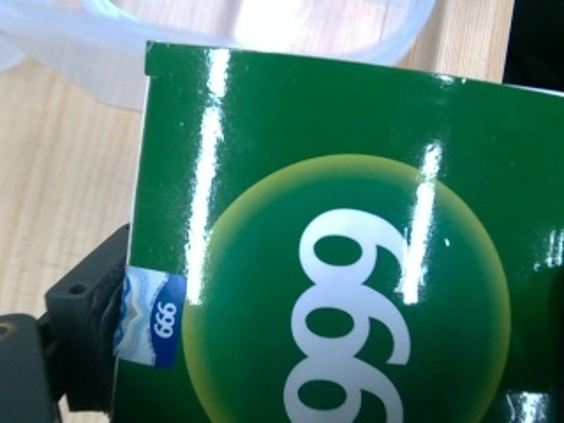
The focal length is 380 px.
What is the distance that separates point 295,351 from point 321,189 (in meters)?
0.03

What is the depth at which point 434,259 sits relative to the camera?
0.07 m

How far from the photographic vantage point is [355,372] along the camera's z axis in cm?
6.9

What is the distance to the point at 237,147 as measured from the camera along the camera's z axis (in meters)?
0.07

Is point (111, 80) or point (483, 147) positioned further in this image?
point (111, 80)

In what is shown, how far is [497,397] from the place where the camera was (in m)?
0.07

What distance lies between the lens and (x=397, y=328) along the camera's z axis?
0.224 ft

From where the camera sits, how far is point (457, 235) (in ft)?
0.22

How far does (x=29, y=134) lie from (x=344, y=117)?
222 mm

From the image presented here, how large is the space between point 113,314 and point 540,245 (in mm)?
80

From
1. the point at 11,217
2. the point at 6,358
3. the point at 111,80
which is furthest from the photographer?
the point at 11,217

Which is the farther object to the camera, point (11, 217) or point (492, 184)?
point (11, 217)

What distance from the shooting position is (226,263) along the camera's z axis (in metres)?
0.07

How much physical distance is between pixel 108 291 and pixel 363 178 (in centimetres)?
5.1

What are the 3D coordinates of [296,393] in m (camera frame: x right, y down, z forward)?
(0.003, 0.033, 0.069)

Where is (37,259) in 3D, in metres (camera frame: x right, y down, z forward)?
(-0.137, 0.027, 0.215)

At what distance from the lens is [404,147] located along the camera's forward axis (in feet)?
0.22

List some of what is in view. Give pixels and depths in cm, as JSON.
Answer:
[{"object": "green box", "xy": [344, 256], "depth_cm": 6.8}]
